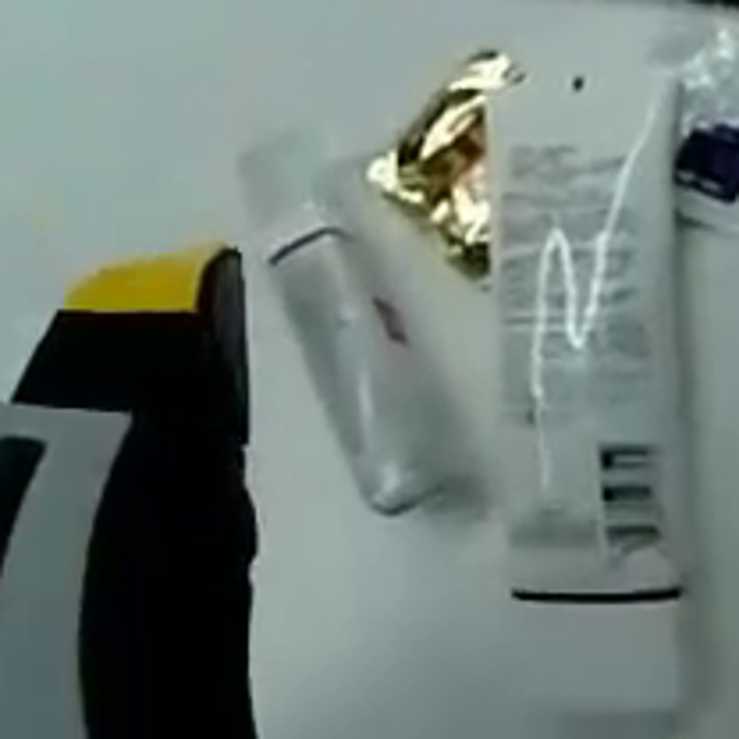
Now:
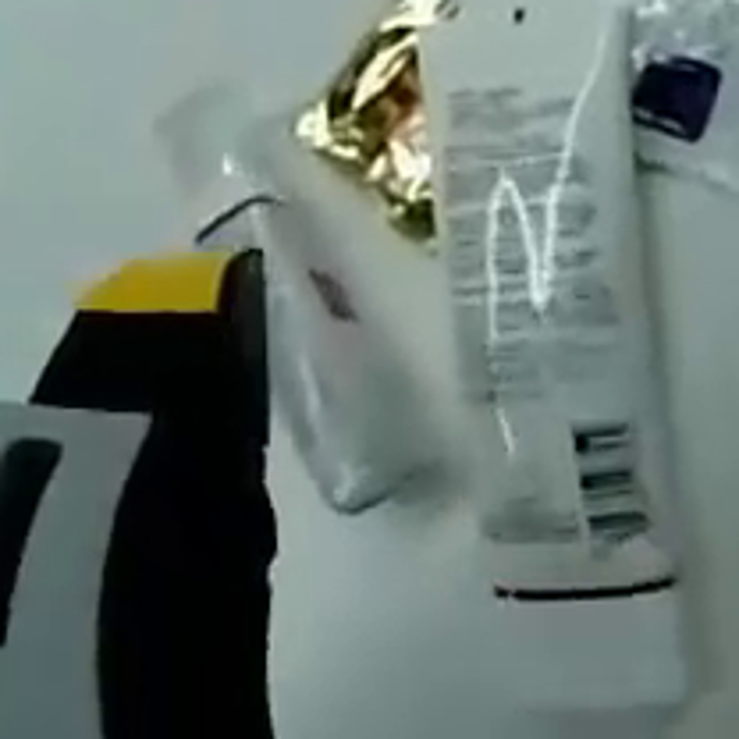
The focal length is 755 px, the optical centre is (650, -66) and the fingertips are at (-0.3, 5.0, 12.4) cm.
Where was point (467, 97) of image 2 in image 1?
[526, 153]
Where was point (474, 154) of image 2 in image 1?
[529, 202]
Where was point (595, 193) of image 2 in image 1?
[638, 241]
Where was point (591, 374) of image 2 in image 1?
[621, 400]
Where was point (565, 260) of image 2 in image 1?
[604, 299]
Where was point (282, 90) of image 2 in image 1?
[354, 139]
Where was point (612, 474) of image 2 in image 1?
[632, 489]
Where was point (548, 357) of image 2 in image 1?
[583, 382]
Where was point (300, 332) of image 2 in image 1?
[361, 352]
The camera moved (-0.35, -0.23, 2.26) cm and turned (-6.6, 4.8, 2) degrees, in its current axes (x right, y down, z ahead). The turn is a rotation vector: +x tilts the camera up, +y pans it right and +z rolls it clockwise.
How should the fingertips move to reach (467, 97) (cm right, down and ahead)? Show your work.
Same point in image 1: (526, 153)
Lens distortion: too large to triangulate
Estimated depth ≈ 19.0 cm
Right of the camera ≈ -4.8 cm
Down from the camera ≈ 4.3 cm
From the fingertips = (right, down, depth) − fingertips = (-4.8, 4.3, 19.0) − (-0.3, 5.0, 12.4) = (-4.5, -0.7, 6.6) cm
Would closing now pinch that exact spot? no
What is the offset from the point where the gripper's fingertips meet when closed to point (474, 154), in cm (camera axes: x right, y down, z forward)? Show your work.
Same point in image 1: (529, 202)
Lens distortion: too large to triangulate
Estimated depth ≈ 17.9 cm
Right of the camera ≈ -4.4 cm
Down from the camera ≈ 5.5 cm
From the fingertips = (right, down, depth) − fingertips = (-4.4, 5.5, 17.9) − (-0.3, 5.0, 12.4) = (-4.1, 0.5, 5.5) cm
Would closing now pinch that exact spot? no
